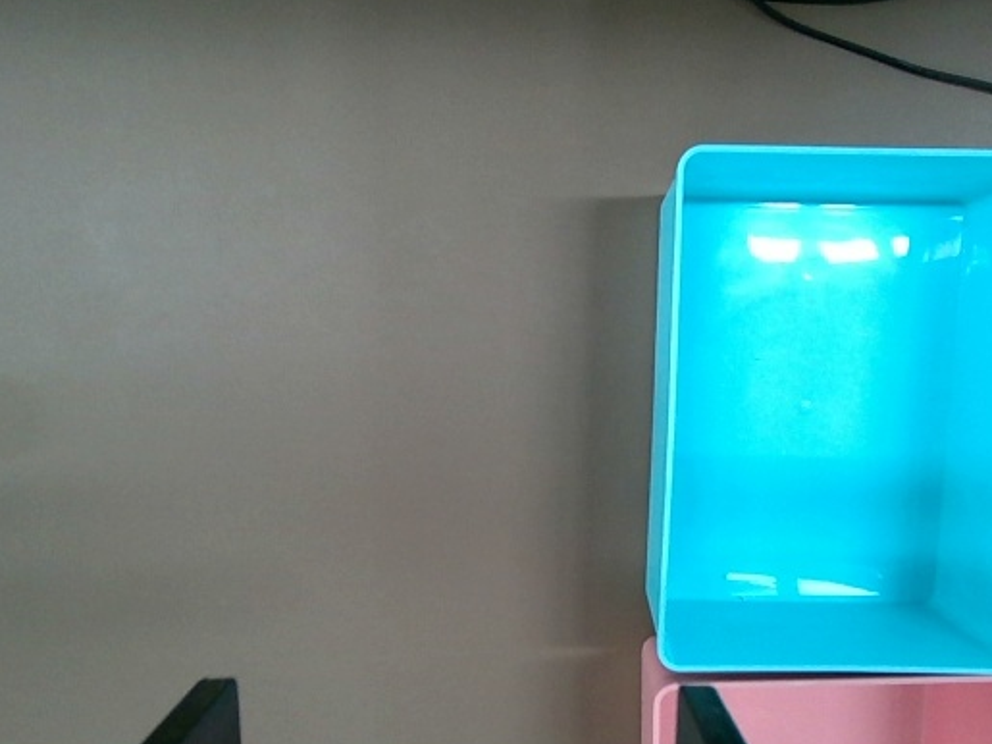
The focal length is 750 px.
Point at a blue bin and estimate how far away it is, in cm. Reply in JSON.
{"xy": [865, 305], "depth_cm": 54.0}
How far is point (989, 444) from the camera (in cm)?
50.5
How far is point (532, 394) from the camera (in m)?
0.55
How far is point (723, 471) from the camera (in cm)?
55.5
